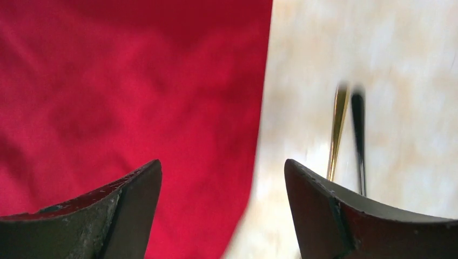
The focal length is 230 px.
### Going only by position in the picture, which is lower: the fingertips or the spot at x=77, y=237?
The spot at x=77, y=237

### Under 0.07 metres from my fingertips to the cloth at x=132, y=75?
No

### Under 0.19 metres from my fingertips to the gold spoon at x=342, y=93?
Yes

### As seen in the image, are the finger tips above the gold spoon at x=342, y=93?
No

